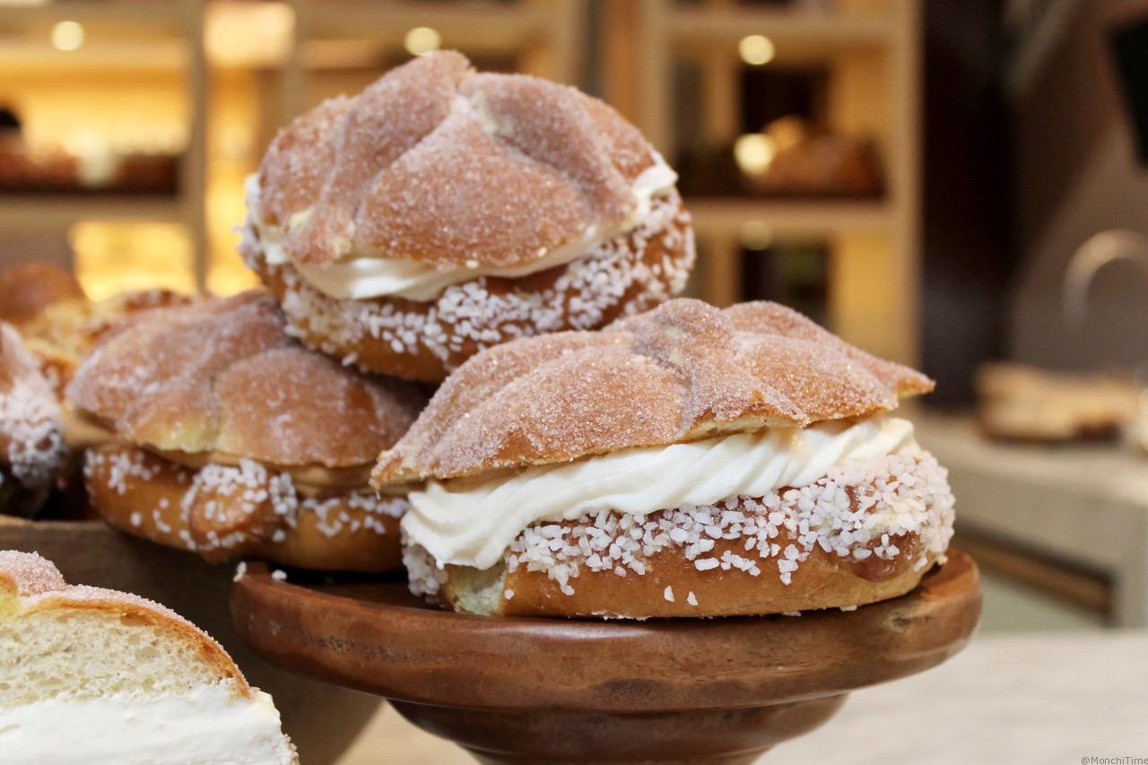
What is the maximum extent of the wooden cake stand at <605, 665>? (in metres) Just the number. 0.147
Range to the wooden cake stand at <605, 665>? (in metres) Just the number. 0.374
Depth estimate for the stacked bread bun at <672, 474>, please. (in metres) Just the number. 0.381
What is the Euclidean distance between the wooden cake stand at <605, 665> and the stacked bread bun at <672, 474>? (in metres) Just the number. 0.041
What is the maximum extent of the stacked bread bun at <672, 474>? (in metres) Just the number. 0.118
